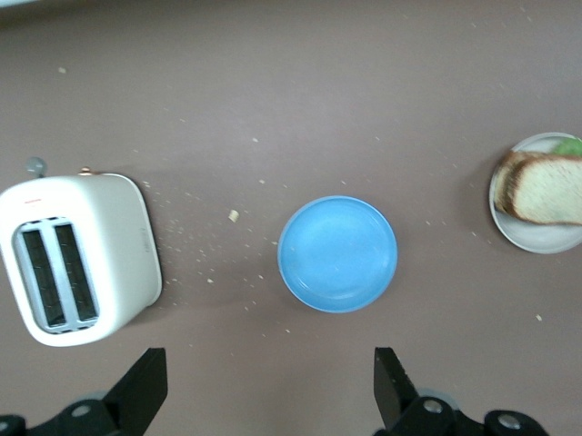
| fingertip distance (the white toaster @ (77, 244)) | 40.4 cm |
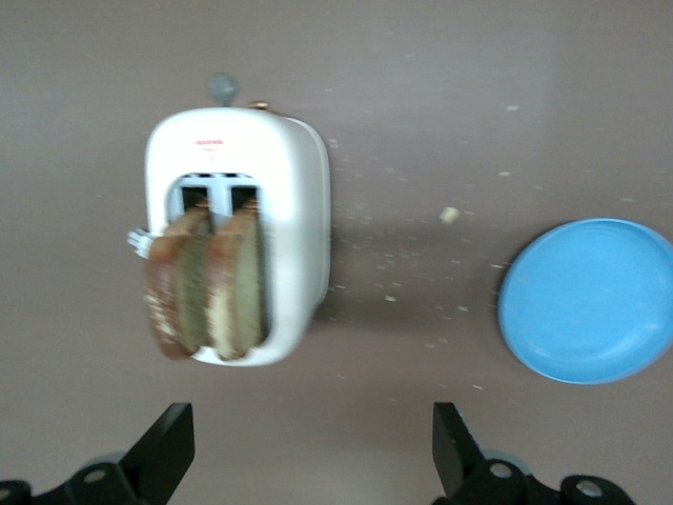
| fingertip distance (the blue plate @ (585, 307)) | 43.2 cm |
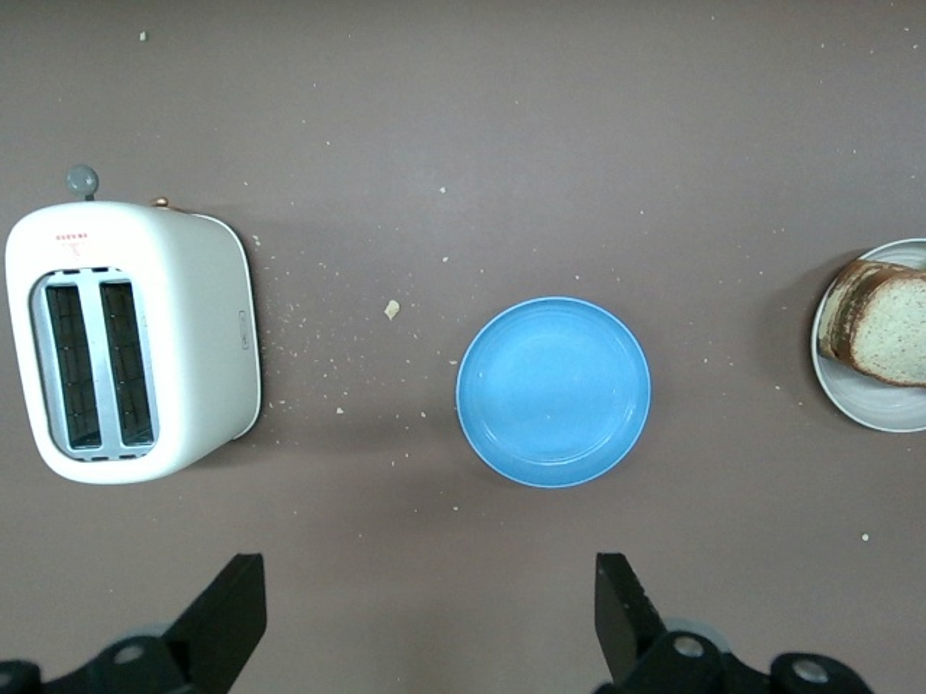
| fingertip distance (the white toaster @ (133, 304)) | 38.8 cm |
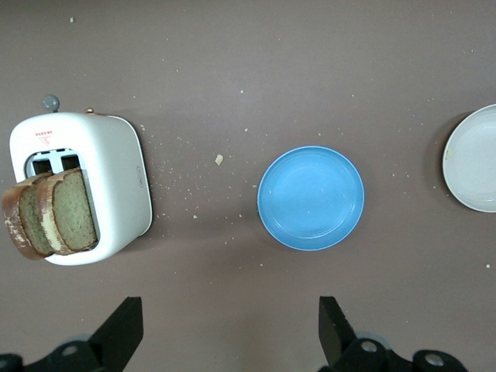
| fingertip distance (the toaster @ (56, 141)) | 37.8 cm |
